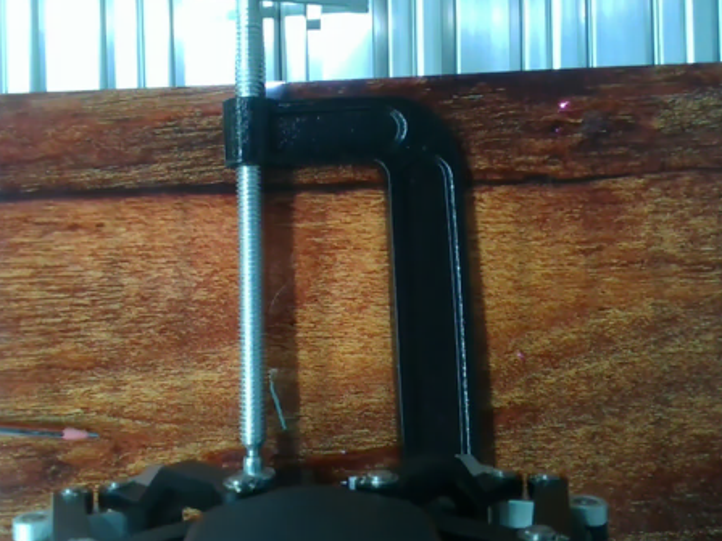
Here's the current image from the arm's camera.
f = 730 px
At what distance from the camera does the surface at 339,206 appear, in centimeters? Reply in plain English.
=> Measured from the camera, the surface at 339,206 is 42.4 centimetres away.
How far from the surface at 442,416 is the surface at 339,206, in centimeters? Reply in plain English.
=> Between the surface at 339,206 and the surface at 442,416, the distance is 13.4 centimetres.
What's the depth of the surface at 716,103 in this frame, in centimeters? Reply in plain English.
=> The distance from the camera to the surface at 716,103 is 43.9 centimetres.
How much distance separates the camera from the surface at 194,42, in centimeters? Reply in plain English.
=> The surface at 194,42 appears at a camera distance of 42.0 centimetres.
